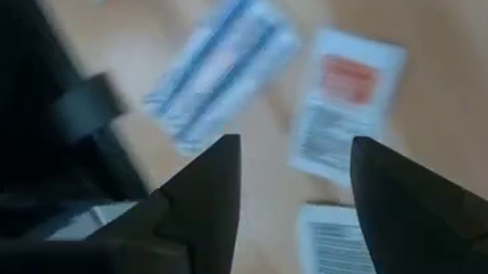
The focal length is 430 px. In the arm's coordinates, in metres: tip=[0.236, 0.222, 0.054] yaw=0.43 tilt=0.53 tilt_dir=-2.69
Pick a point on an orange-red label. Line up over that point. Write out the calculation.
Orange-red label: pixel (351, 77)
Going straight down, the gripper lands at: (365, 81)
Offset right in the image ≈ -0.005 m
Offset up in the image ≈ 0.000 m
Image right, in the arm's axes = (cos(yaw), sin(yaw)) = (cos(0.43), sin(0.43)) = (0.909, 0.417)
Image up, in the arm's axes = (-sin(yaw), cos(yaw)) = (-0.417, 0.909)
Move = offset right × image right + offset up × image up = -0.005 × (0.909, 0.417) + 0.000 × (-0.417, 0.909) = (-0.005, -0.002) m
Goal = tip + move = (0.236, 0.222) + (-0.005, -0.002) = (0.231, 0.220) m
Distance to move = √((-0.005)² + (-0.002)²) = 0.005 m
Lined up before moving (within 0.02 m)? 0.005 < 0.02, so yes
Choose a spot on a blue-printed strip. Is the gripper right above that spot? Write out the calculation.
Blue-printed strip: pixel (269, 32)
Going straight down, the gripper lands at: (365, 81)
Offset right in the image ≈ -0.039 m
Offset up in the image ≈ 0.013 m
Image right, in the arm's axes = (cos(yaw), sin(yaw)) = (cos(0.43), sin(0.43)) = (0.909, 0.417)
Image up, in the arm's axes = (-sin(yaw), cos(yaw)) = (-0.417, 0.909)
Move = offset right × image right + offset up × image up = -0.039 × (0.909, 0.417) + 0.013 × (-0.417, 0.909) = (-0.041, -0.004) m
Goal = tip + move = (0.236, 0.222) + (-0.041, -0.004) = (0.195, 0.218) m
Distance to move = √((-0.041)² + (-0.004)²) = 0.041 m
Lined up (within 0.02 m)? 0.041 ≥ 0.02, so no
